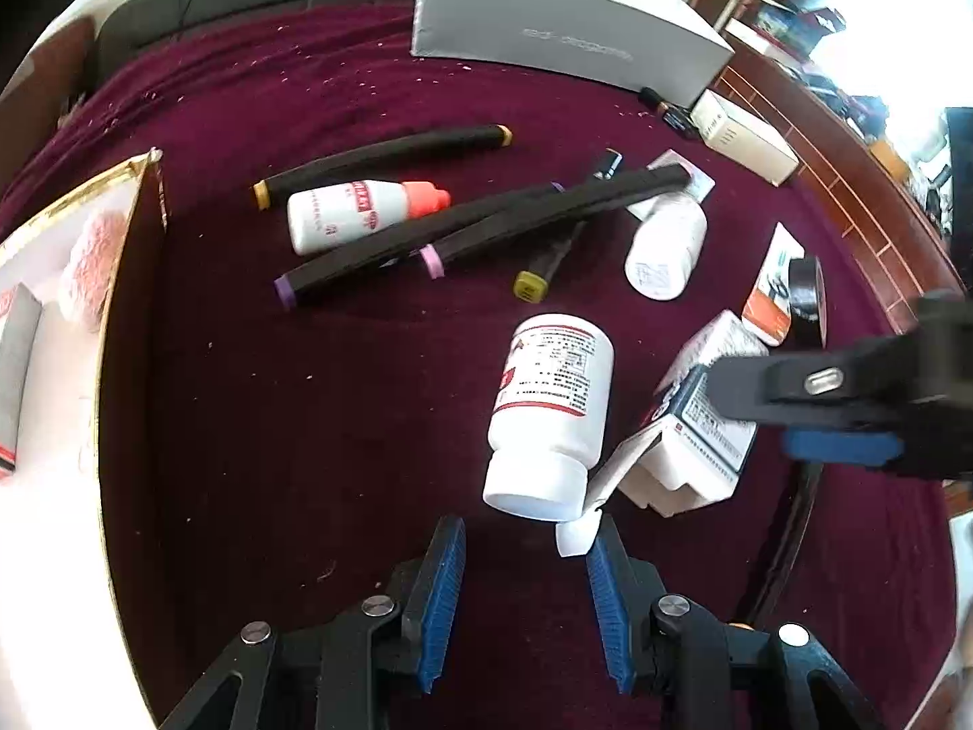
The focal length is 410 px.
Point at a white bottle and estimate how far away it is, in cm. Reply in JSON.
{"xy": [547, 425], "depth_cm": 11.7}
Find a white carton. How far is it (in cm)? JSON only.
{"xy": [730, 130], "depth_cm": 27.8}
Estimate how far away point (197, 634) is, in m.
0.088
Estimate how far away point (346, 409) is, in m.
0.132
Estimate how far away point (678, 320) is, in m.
0.191
